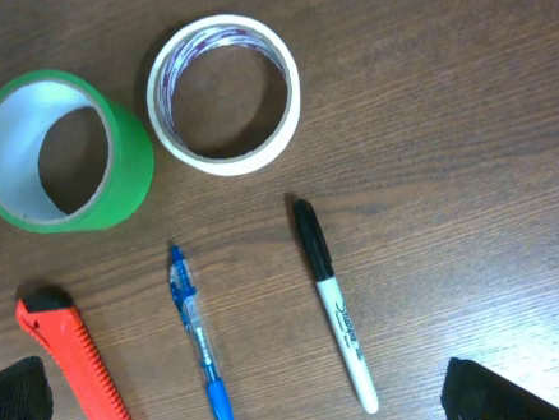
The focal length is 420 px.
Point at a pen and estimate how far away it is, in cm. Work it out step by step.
Position in the image: (309, 229)
Endpoints: (298, 199), (371, 413)
Span in pixels = sqrt((371 - 298)^2 + (413 - 199)^2) = 226 px
Real span: about 13.7 cm
Depth = focal length * real span / span in pixels = 420 * 13.7 / 226 = 25.5 cm
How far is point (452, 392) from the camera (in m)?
0.09
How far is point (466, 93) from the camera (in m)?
0.25
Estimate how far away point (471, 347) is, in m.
0.25
